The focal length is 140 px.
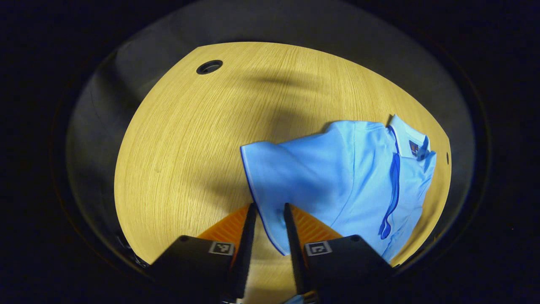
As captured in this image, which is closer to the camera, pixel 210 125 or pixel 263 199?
pixel 263 199

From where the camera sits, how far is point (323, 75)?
0.19 m

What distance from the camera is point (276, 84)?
186 mm

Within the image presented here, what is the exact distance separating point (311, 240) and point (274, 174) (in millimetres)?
89

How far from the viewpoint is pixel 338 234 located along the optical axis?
7.5 cm

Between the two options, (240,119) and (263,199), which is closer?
(263,199)

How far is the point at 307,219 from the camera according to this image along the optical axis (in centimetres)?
10.5

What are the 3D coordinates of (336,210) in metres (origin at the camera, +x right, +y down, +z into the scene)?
(0.081, 0.076, 0.137)

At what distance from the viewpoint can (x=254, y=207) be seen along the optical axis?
13.6cm

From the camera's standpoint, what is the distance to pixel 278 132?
0.548ft

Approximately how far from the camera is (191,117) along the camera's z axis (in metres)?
0.17

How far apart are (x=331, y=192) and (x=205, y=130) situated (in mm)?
187

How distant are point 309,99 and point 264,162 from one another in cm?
12.5

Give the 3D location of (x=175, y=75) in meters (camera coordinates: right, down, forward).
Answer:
(-0.221, -0.214, 0.203)

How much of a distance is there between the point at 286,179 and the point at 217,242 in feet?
0.34

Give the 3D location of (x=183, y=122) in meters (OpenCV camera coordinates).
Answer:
(-0.135, -0.059, 0.174)

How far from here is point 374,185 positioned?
0.459ft

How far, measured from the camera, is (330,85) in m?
0.18

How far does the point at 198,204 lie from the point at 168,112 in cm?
18.6

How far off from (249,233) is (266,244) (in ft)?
0.24

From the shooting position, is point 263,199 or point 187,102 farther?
point 187,102
